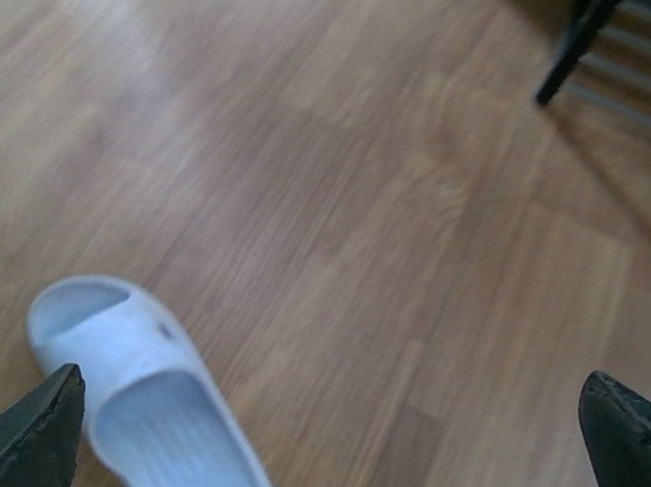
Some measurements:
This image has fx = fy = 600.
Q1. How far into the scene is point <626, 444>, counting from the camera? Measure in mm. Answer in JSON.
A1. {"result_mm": 89}

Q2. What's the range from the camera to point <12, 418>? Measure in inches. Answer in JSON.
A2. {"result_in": 3.1}

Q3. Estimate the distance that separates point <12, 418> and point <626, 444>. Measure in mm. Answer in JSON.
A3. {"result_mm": 87}

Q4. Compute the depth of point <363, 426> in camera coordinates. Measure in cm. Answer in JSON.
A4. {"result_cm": 46.7}

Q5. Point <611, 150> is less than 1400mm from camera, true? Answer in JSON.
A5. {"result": true}

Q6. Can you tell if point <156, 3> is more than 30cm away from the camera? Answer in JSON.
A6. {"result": true}

